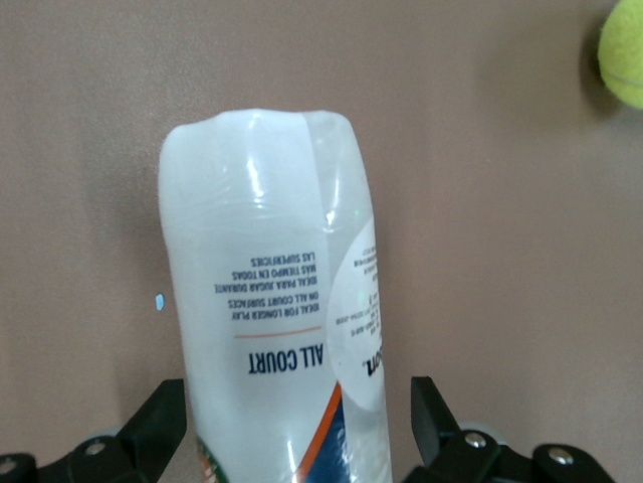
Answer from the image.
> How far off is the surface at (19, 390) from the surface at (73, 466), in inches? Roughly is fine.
4 in.
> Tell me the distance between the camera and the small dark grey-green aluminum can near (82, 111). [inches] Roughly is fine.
This image doesn't seem to have a small dark grey-green aluminum can in it.
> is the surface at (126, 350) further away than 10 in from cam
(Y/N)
N.
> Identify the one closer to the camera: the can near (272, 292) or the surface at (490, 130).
The can near (272, 292).
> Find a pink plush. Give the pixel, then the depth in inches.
I'd need a view that shows the pink plush, and this one doesn't.
